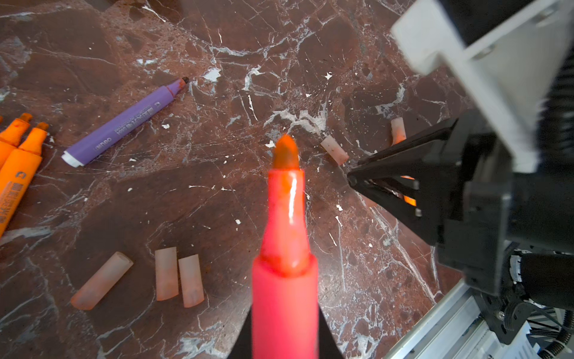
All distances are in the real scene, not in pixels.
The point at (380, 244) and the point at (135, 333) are 24.9 cm apart.
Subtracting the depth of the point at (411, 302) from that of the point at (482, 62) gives -14.6 cm.
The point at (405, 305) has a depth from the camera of 23.3 cm.
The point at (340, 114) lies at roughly 27.7 cm from the camera.
